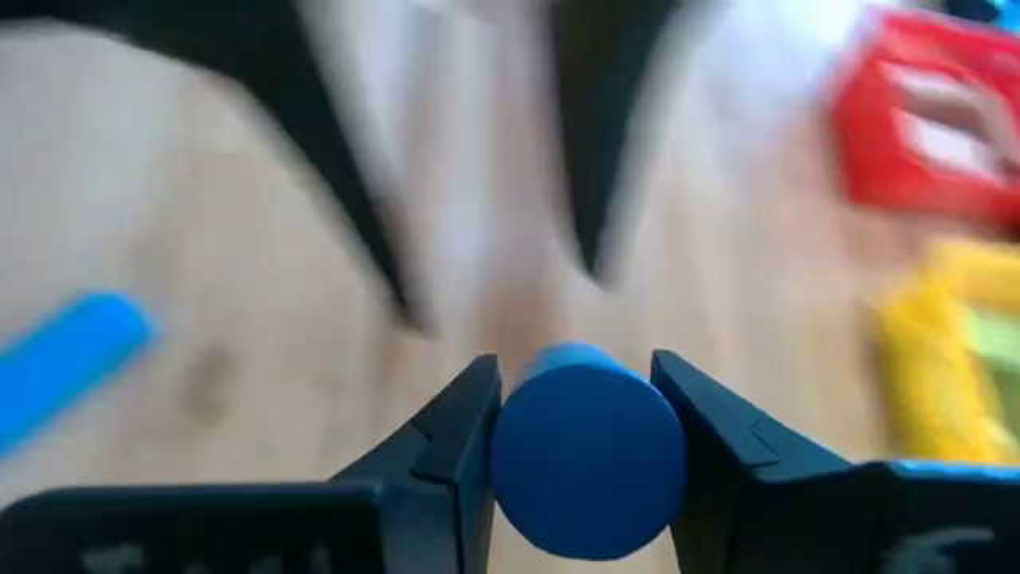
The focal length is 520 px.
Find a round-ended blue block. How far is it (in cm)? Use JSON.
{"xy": [590, 447], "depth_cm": 7.7}
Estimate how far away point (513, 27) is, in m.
0.313
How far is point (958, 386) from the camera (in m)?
0.238
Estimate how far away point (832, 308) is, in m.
0.296
